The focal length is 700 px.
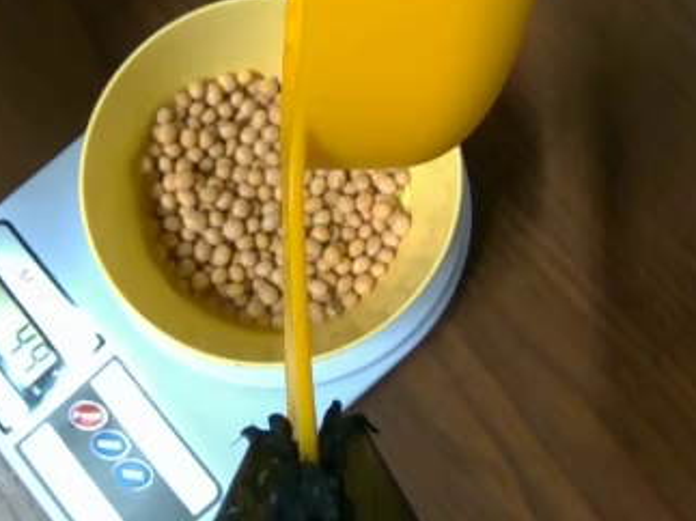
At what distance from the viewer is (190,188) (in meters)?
0.24

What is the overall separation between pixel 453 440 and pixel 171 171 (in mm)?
154

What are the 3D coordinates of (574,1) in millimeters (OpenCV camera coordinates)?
(100, -115, 315)

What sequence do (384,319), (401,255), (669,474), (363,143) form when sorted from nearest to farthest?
1. (363,143)
2. (384,319)
3. (401,255)
4. (669,474)

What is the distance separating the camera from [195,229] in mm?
241

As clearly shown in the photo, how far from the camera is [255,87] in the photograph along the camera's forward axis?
0.834ft

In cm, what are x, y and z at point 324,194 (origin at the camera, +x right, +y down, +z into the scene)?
(-0.9, -2.4, 25.1)

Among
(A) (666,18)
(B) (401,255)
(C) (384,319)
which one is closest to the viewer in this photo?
(C) (384,319)

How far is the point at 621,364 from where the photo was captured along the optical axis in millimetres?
295

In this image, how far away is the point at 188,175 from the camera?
242 mm

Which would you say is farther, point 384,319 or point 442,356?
point 442,356

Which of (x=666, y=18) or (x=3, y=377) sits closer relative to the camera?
(x=3, y=377)

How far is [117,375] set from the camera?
0.27m

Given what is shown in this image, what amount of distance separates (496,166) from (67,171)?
0.18 metres

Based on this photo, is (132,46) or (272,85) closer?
(272,85)

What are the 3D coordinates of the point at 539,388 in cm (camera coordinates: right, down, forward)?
(7.7, 5.2, 29.2)

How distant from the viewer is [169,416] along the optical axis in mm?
264

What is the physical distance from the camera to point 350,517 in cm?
7.0

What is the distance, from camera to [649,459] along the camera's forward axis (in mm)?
290

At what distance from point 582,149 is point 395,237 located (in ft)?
0.35

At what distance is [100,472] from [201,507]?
0.137ft

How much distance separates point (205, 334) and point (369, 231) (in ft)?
0.23

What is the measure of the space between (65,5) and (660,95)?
26.8 cm
